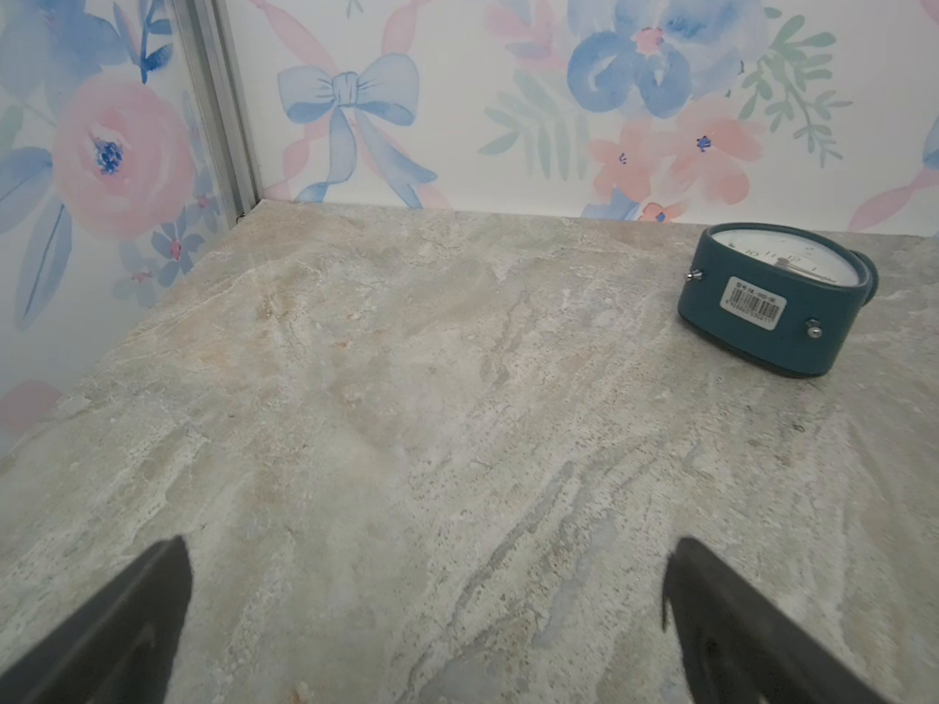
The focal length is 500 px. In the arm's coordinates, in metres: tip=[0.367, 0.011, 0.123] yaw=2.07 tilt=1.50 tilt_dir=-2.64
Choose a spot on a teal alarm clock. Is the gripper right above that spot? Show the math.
Teal alarm clock: at (779, 289)
Where the gripper would land: below the image
Offset right in the image: about 0.195 m
Offset up in the image: about 0.176 m
Image right, in the arm's axes = (cos(yaw), sin(yaw)) = (cos(2.07), sin(2.07)) = (-0.479, 0.878)
Image up, in the arm's axes = (-sin(yaw), cos(yaw)) = (-0.878, -0.479)
Move = offset right * image right + offset up * image up = 0.195 * (-0.479, 0.878) + 0.176 * (-0.878, -0.479) = (-0.248, 0.087) m
Goal = tip + move = (0.367, 0.011) + (-0.248, 0.087) = (0.119, 0.098) m
Length of the move = sqrt((-0.248)^2 + 0.087^2) = 0.263 m
Lined up (within 0.02 m)? 0.263 >= 0.02, so no
